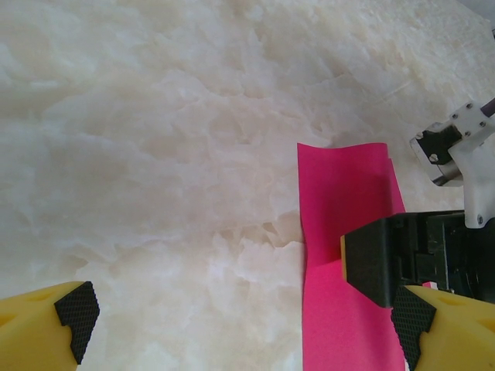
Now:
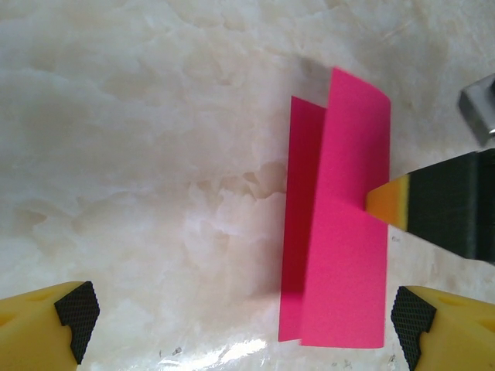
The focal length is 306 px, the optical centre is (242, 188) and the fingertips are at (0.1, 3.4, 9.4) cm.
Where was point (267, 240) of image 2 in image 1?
[285, 288]
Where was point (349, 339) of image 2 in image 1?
out of view
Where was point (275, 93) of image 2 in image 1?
[290, 151]
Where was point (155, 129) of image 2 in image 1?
[184, 183]
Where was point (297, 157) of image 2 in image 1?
[311, 208]
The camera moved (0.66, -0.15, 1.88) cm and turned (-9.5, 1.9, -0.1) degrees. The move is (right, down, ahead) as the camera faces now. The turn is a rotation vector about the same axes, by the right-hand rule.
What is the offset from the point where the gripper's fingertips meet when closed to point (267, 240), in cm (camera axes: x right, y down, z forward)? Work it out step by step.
In image 1: (285, 288)
Lens distortion: small
Without the rotation = (285, 288) rotated by (9.5, -1.9, 0.1) degrees = (273, 234)
Parallax in x = 273 - 267 = 6 px, too small to triangulate
Depth ~ 22.2 cm
Right of the camera = (x - centre x) * depth / focal length = (267 - 242) * 22.2 / 306 = 1.8 cm
Down from the camera = (y - centre y) * depth / focal length = (240 - 188) * 22.2 / 306 = 3.8 cm
Offset = (right, down, depth) - fingertips = (1.8, 3.8, 22.2) - (0.1, 3.4, 9.4) = (1.7, 0.4, 12.8) cm
Would closing now pinch that exact spot? no
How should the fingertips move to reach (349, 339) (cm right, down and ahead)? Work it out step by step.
In image 1: out of view, so can't triangulate
Depth ~ 20.8 cm
Right of the camera ~ 7.4 cm
Down from the camera ~ 10.5 cm
Offset = (right, down, depth) - fingertips = (7.4, 10.5, 20.8) - (0.1, 3.4, 9.4) = (7.3, 7.1, 11.4) cm
Would closing now pinch that exact spot? no
